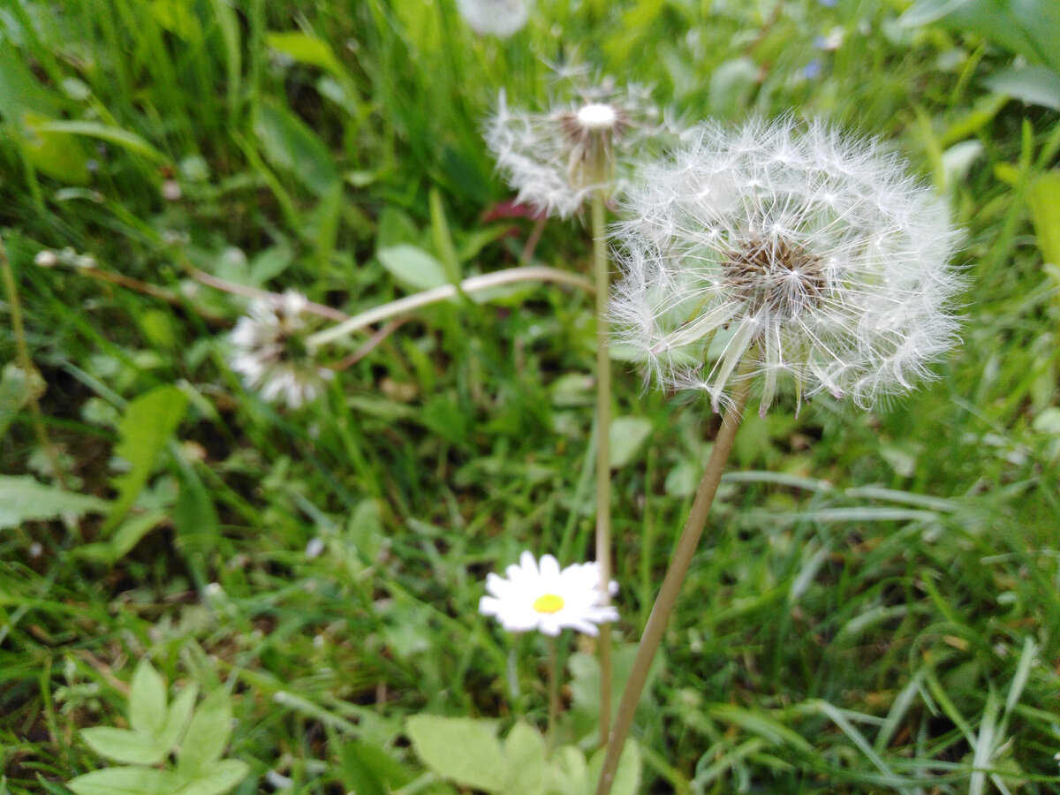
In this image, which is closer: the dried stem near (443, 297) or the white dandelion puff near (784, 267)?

white dandelion puff

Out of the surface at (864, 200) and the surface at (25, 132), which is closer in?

surface at (864, 200)

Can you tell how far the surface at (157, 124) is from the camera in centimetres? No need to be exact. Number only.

22

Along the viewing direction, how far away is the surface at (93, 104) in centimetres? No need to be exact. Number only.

21

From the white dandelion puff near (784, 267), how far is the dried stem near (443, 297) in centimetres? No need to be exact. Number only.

9

